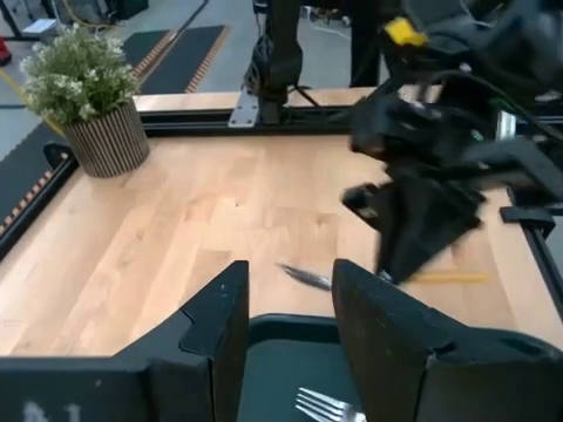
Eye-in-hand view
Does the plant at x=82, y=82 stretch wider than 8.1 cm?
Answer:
Yes.
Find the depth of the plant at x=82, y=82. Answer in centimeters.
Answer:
Approx. 55.6 cm.
